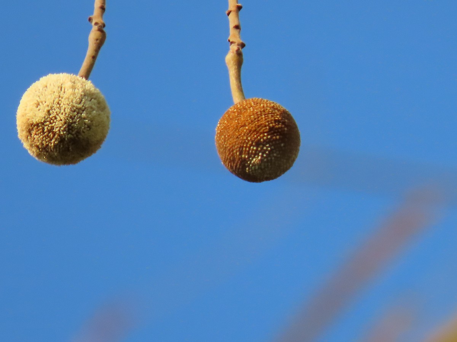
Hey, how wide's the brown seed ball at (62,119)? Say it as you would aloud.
three centimetres
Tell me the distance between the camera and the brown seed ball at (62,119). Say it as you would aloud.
twenty-five centimetres
